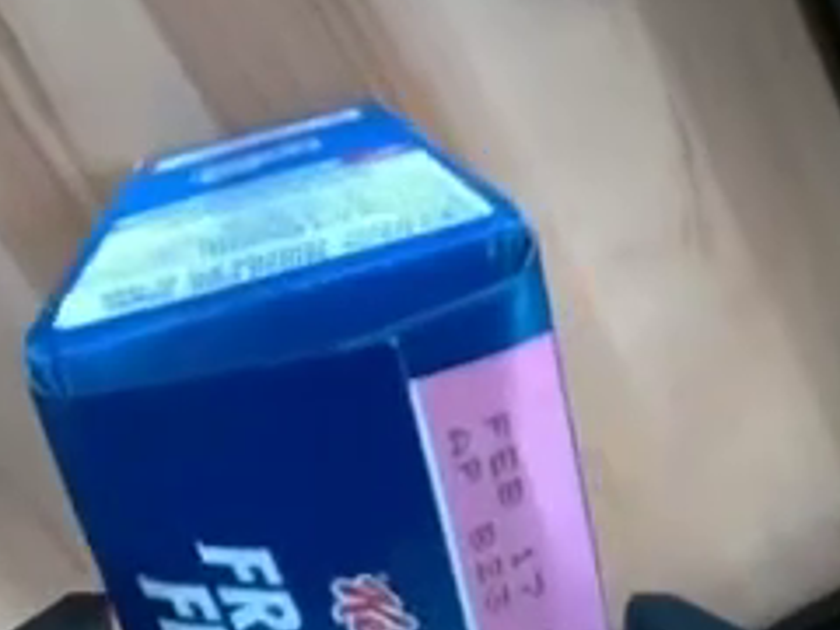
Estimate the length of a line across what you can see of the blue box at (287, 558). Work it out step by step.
True span ≈ 4.1 cm
Opposite edges: (110, 595), (584, 498)
Span in pixels = sqrt((584 - 110)^2 + (595 - 498)^2) = 484 px
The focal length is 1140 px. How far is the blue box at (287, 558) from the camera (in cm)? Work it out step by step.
Depth = focal length * true span / span in pixels = 1140 * 4.1 / 484 = 9.7 cm
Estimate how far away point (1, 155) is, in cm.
20.2
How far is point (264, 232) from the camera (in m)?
0.10
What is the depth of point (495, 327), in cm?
8.8
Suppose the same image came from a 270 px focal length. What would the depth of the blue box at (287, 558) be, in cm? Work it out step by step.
Depth = focal length * true span / span in pixels = 270 * 4.1 / 484 = 2.3 cm
